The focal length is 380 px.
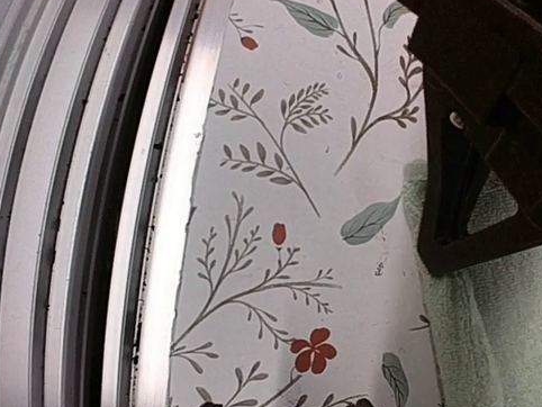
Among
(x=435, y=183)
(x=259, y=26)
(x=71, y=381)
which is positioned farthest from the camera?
(x=259, y=26)

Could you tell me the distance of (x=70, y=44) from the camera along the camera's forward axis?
0.166 meters

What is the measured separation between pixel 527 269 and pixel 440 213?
0.059 metres

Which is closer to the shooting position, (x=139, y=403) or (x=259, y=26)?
(x=139, y=403)

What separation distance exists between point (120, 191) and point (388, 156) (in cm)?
11.7

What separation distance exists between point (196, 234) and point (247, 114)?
0.179ft

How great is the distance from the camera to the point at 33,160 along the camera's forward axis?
0.511 ft

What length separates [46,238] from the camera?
0.151m

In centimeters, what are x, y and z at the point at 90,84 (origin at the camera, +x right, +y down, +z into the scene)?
(-8.6, -5.7, 16.3)

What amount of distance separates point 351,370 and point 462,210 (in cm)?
7.6

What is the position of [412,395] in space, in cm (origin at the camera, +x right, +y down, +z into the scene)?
(5.9, 8.0, 14.0)

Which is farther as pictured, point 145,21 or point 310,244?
point 145,21

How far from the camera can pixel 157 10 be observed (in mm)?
173

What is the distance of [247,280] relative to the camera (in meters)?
0.148

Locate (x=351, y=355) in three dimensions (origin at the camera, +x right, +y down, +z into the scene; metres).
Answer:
(0.032, 0.061, 0.143)

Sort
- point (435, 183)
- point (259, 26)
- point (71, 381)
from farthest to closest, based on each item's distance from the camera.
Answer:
point (259, 26) → point (71, 381) → point (435, 183)

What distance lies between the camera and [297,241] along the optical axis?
0.151 metres

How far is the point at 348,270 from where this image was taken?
14.9 centimetres

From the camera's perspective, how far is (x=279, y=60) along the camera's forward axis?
164 mm

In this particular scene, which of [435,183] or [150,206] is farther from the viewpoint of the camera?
[150,206]

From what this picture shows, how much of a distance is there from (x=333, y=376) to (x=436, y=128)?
0.101m

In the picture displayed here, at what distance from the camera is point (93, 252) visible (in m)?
0.156
